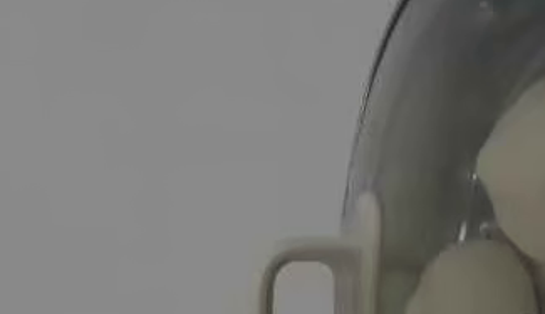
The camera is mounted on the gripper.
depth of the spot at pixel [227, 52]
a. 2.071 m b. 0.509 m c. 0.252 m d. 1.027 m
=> b.
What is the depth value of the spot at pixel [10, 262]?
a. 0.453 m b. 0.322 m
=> a.
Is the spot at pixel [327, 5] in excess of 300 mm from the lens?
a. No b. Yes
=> b.
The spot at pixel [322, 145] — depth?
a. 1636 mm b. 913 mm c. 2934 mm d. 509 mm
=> d.
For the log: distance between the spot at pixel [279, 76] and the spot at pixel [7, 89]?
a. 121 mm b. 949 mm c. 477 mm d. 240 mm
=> d.
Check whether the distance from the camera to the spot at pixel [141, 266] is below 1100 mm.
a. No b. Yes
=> b.
